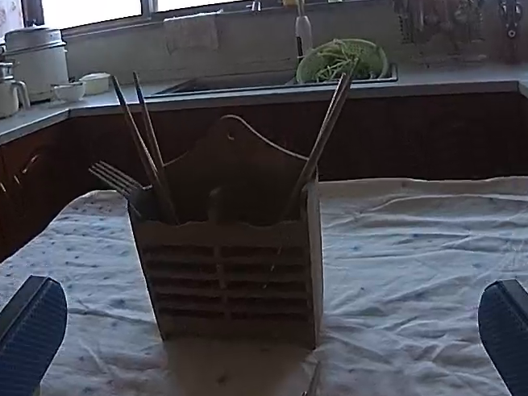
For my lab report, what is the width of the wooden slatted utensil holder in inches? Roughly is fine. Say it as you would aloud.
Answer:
six inches
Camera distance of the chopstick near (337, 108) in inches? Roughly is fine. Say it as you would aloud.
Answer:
sixteen inches
